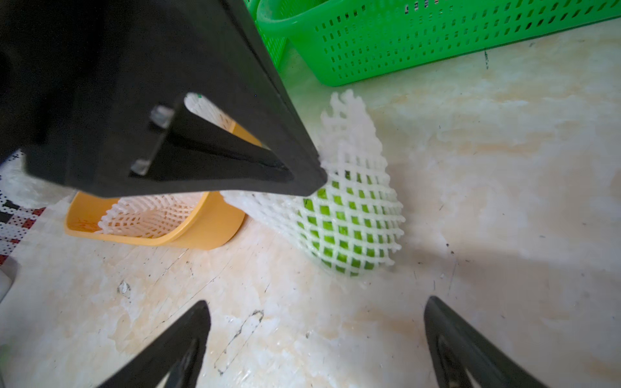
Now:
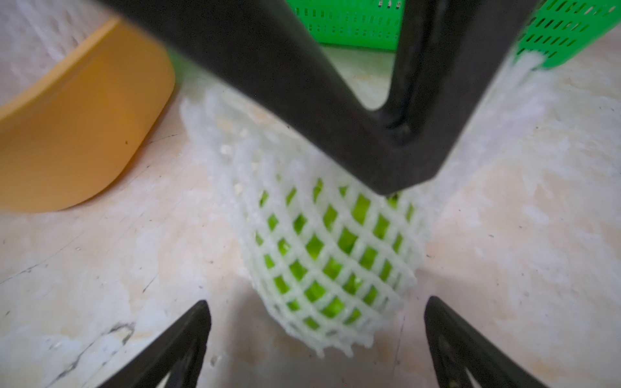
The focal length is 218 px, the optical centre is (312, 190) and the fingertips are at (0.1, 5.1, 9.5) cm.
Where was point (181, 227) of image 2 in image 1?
[279, 250]
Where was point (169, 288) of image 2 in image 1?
[278, 290]
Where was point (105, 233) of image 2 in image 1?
[242, 257]
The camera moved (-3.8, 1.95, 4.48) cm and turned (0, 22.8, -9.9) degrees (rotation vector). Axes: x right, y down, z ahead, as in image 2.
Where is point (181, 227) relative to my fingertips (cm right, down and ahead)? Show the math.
Same point in image 1: (279, 250)
Lens distortion: small, but non-square pixels can throw off triangulation
Depth by eye ≈ 13.3 cm
Right of the camera ≈ -8.0 cm
Down from the camera ≈ 2.1 cm
From the fingertips = (right, down, depth) - fingertips = (-8.0, 2.1, 13.3) - (0.1, 5.1, 9.5) = (-8.1, -3.0, 3.8) cm
Between the fingers? no
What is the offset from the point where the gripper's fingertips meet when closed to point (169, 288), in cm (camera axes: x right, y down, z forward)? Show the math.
Same point in image 1: (278, 290)
Lens distortion: small, but non-square pixels can throw off triangulation
Depth by eye ≈ 11.7 cm
Right of the camera ≈ -7.7 cm
Down from the camera ≈ 4.9 cm
From the fingertips = (right, down, depth) - fingertips = (-7.7, 4.9, 11.7) - (0.1, 5.1, 9.5) = (-7.8, -0.2, 2.2) cm
Between the fingers? no
